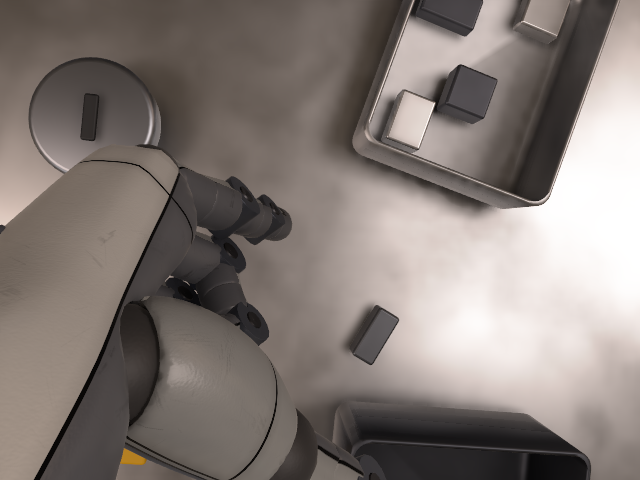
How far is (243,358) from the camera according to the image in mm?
105

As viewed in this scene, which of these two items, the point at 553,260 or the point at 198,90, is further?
the point at 553,260

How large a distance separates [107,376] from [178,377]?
0.048ft

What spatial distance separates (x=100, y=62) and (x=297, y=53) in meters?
0.12

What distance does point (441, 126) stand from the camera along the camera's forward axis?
365 millimetres

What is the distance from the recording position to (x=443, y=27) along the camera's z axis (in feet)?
1.18

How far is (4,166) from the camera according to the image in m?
0.34

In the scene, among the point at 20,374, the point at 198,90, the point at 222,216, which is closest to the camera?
the point at 20,374

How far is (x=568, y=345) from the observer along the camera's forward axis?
38.0 cm

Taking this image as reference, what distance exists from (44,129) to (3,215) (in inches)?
3.06

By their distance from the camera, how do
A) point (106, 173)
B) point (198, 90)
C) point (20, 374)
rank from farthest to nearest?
point (198, 90) > point (106, 173) > point (20, 374)

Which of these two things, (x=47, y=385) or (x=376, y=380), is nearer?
(x=47, y=385)

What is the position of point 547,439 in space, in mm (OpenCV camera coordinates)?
(136, 119, 323)

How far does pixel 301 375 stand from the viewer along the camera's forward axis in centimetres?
36.2

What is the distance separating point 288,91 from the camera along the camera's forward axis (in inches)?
14.09

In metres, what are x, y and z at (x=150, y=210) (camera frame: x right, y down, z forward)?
(-0.036, -0.006, 0.115)

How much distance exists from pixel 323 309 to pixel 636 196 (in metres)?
0.23

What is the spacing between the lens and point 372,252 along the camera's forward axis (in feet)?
1.20

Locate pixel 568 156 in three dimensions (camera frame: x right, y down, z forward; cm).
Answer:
(17.3, -5.8, 37.7)

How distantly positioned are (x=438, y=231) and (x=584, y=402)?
160mm

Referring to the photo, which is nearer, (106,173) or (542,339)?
(106,173)

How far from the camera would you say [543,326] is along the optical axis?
0.38 meters

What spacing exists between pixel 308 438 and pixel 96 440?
0.191 feet
